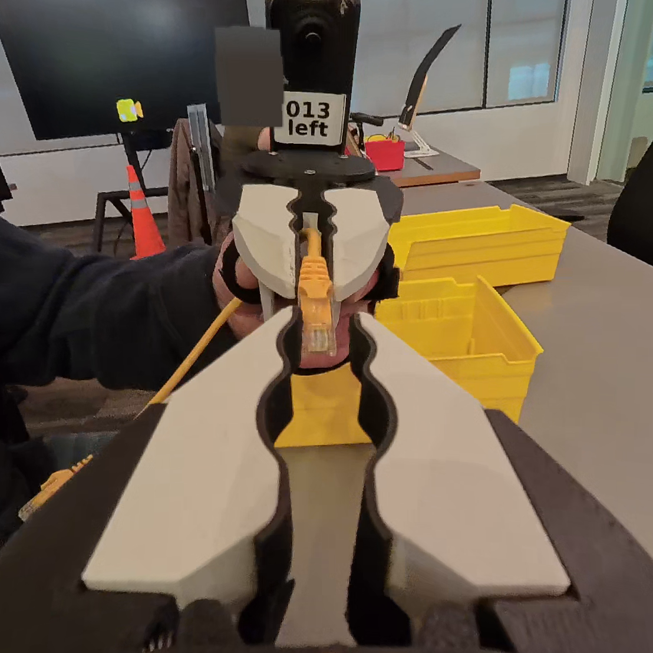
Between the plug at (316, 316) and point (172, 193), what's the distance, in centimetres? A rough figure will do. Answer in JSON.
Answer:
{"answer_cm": 268}
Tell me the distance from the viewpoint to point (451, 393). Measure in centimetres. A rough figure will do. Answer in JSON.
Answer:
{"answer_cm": 10}
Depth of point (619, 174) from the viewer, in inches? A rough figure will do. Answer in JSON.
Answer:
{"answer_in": 193}
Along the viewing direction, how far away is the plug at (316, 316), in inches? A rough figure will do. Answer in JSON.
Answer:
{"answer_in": 6}
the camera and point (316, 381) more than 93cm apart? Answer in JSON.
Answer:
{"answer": false}
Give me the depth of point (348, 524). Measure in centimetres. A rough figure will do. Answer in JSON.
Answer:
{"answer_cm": 39}
